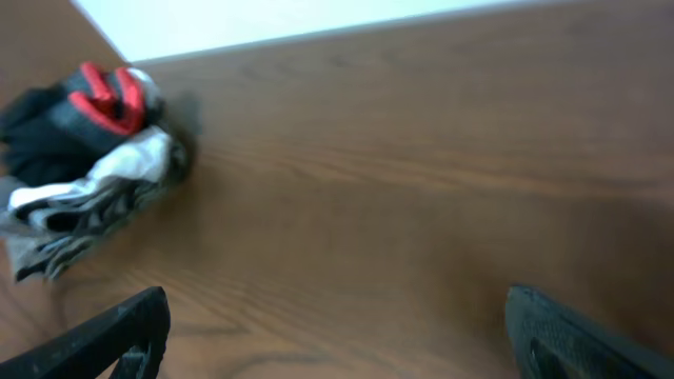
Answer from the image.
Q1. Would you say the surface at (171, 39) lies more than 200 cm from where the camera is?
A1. nope

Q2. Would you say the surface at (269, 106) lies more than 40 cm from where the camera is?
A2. yep

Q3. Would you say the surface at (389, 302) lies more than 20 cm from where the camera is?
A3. yep

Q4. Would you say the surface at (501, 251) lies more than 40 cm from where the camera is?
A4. nope

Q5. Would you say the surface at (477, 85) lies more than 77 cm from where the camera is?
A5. nope

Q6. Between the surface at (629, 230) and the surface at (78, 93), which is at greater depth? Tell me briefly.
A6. That's the surface at (78, 93).

